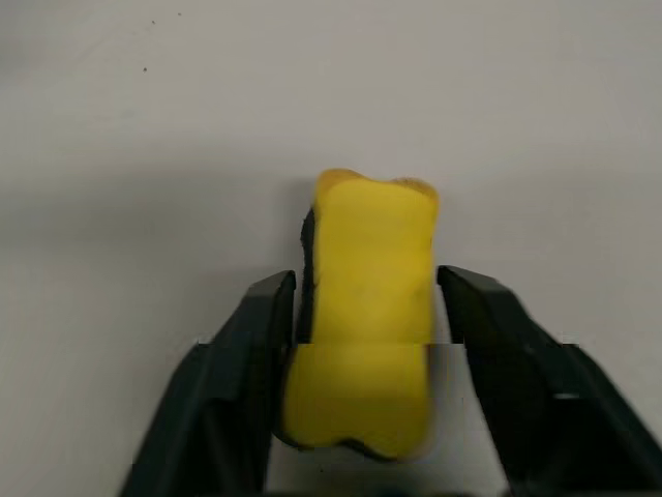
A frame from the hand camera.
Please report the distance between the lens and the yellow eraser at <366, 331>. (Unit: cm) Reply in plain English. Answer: Seen from the camera, the yellow eraser at <366, 331> lies at a depth of 9.3 centimetres.
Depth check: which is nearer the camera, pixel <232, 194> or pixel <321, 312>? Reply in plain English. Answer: Of pixel <232, 194> and pixel <321, 312>, the shallower in depth is pixel <321, 312>.
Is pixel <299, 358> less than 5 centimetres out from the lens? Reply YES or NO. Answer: NO.
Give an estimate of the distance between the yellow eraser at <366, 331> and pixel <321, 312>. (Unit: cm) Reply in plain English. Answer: In the real scene, the yellow eraser at <366, 331> and pixel <321, 312> are separated by 1.2 centimetres, point to point.
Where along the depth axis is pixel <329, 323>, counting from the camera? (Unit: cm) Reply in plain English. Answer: The camera depth at pixel <329, 323> is 9.5 centimetres.
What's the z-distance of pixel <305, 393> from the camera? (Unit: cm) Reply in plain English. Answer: The depth of pixel <305, 393> is 8.7 centimetres.
